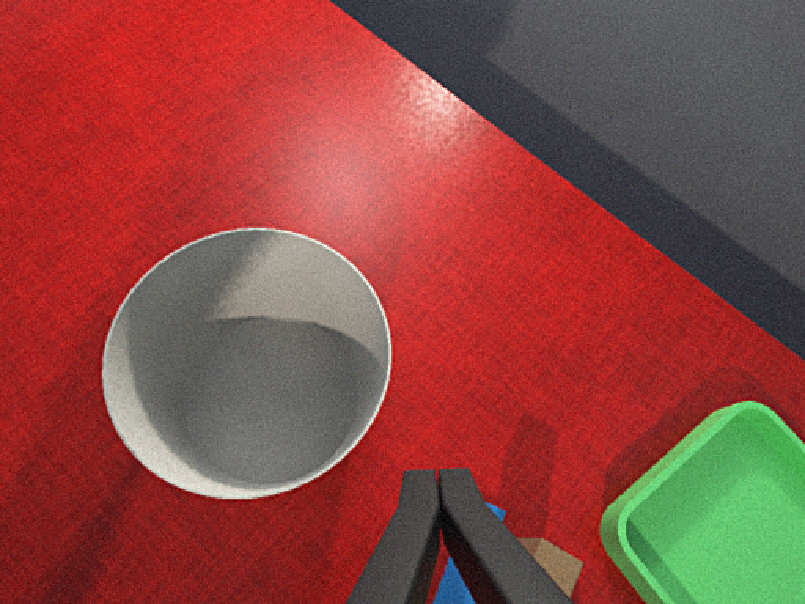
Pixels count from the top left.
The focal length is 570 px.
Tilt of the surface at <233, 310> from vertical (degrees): 9
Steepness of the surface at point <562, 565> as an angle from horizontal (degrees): 0
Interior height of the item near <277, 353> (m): 0.094
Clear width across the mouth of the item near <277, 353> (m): 0.135
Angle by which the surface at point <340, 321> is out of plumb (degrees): 9
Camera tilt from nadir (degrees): 23
